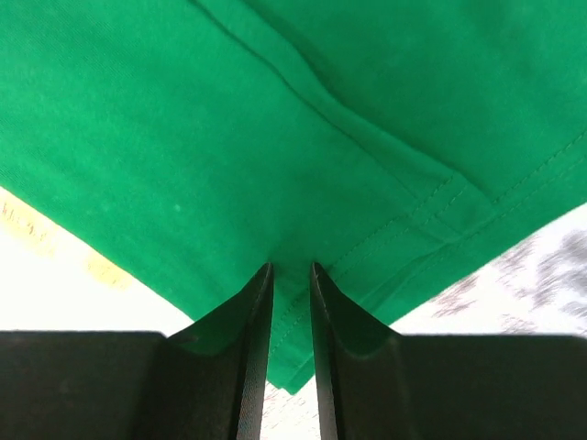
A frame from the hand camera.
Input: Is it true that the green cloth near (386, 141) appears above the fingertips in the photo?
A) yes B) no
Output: A) yes
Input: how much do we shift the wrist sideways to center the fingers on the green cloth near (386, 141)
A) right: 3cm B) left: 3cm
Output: A) right: 3cm
